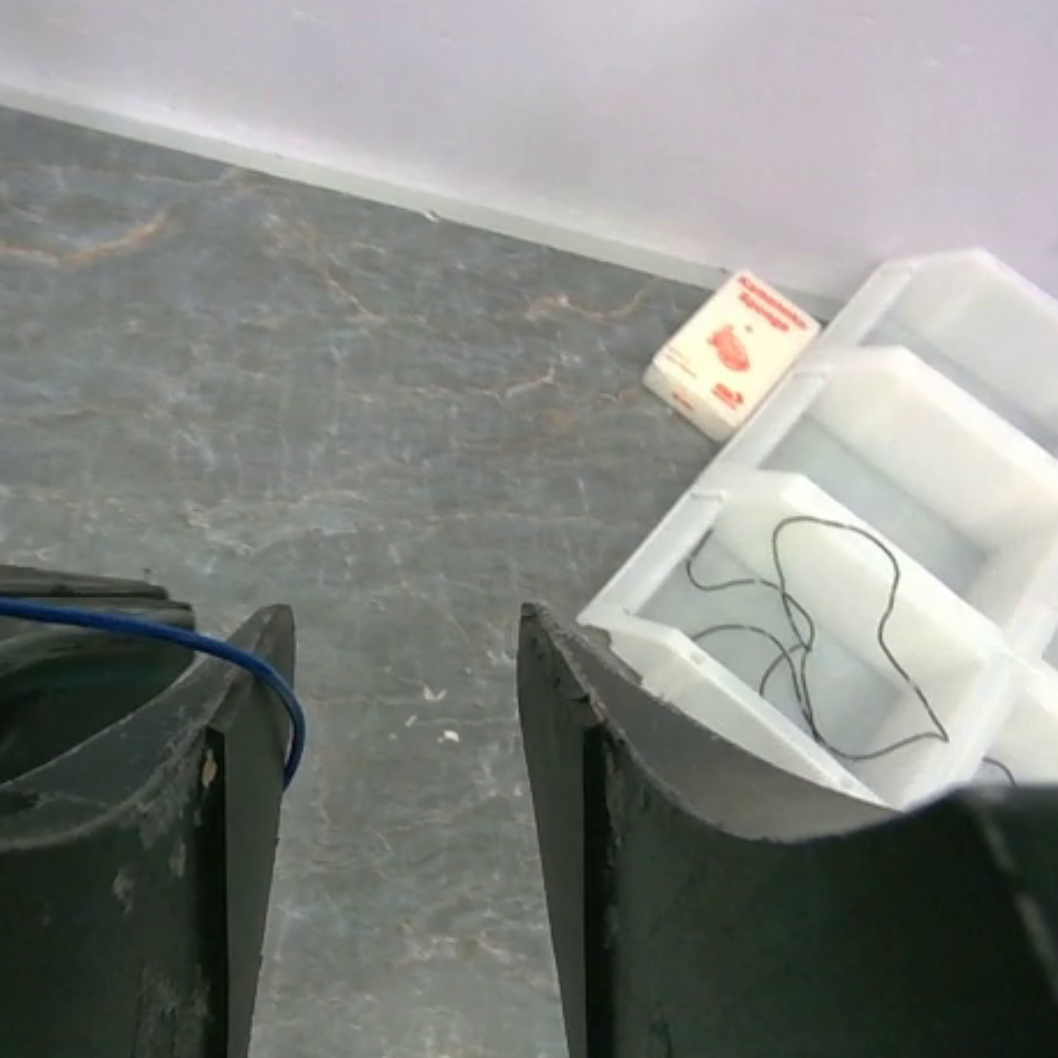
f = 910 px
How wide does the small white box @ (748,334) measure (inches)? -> 2.7
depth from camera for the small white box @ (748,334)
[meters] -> 0.590
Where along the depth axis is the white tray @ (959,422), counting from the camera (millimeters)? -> 526
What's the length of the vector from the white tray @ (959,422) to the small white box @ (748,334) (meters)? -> 0.136
